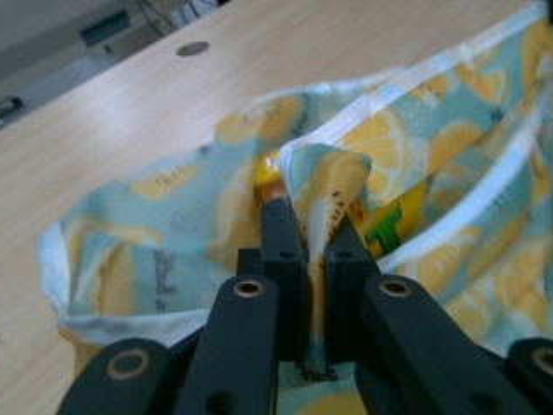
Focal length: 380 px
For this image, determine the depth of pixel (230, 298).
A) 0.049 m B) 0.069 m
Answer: B
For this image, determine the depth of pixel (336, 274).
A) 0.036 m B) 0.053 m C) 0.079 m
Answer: C
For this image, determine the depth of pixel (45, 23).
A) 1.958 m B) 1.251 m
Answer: B
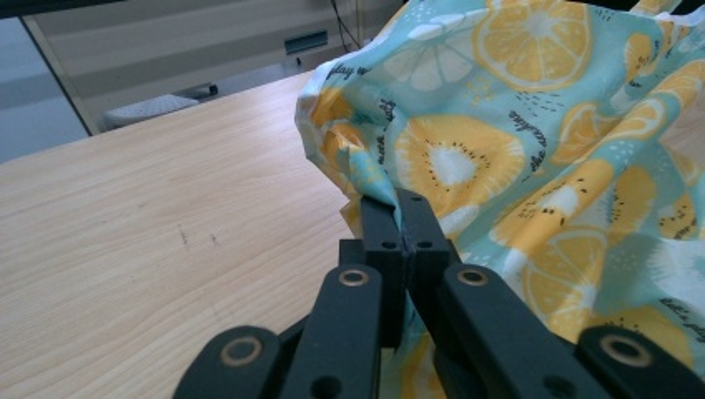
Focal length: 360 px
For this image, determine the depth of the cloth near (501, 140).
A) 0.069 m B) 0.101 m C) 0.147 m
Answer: C
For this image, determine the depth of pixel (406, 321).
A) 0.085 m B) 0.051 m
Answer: A
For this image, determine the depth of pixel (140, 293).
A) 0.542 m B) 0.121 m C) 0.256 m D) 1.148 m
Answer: C
